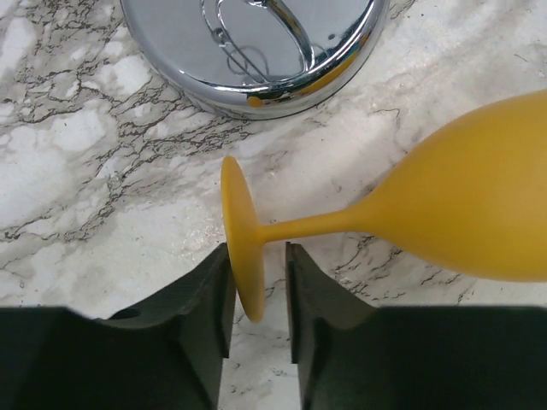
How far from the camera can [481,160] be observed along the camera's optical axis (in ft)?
0.38

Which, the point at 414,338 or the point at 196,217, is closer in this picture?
the point at 414,338

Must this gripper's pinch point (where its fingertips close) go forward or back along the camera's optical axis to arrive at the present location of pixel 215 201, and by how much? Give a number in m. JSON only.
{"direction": "forward", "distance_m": 0.043}

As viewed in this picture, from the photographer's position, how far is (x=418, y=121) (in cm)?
18.5

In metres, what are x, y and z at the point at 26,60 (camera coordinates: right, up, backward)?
(-0.148, 0.088, -0.197)

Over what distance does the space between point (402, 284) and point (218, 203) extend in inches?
4.45

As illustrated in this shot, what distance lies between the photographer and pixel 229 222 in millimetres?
122

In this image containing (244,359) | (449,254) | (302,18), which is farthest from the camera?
(244,359)

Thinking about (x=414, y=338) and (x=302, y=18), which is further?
(x=302, y=18)

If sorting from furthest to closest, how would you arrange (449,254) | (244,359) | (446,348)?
(244,359), (449,254), (446,348)

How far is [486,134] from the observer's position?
0.12m

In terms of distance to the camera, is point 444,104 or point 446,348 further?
point 444,104

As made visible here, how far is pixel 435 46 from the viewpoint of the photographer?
0.604ft

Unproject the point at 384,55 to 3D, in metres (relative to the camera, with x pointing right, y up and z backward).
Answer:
(0.060, 0.086, -0.186)

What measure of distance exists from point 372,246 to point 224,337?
4.26 inches

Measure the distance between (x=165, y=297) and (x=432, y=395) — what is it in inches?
2.77

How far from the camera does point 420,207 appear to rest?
0.421 feet

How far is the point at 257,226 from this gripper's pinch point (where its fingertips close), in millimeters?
16

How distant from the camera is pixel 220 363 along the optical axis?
104 millimetres

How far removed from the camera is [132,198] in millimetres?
194

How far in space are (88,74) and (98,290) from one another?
127mm

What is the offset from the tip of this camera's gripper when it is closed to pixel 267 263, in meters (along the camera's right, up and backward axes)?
(0.002, -0.012, -0.041)

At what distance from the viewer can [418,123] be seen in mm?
185

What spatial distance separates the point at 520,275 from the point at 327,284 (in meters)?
0.08

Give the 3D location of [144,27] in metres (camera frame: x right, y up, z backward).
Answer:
(-0.068, 0.093, -0.171)

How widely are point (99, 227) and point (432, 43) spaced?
217mm

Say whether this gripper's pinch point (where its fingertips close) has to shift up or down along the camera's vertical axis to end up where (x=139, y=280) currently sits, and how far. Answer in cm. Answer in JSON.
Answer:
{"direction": "down", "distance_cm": 2.3}
